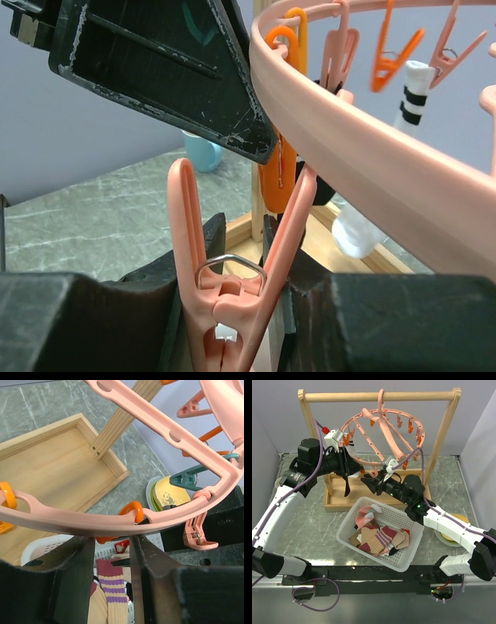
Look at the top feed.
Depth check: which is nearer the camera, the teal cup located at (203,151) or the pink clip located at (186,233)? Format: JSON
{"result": "pink clip"}
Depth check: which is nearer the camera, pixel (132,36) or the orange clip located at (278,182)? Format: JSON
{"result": "pixel (132,36)"}
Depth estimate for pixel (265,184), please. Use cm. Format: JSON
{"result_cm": 14.1}
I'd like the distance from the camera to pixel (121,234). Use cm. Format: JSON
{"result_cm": 55.4}
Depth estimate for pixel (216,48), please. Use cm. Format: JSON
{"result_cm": 11.6}
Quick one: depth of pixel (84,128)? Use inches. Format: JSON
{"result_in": 24.7}
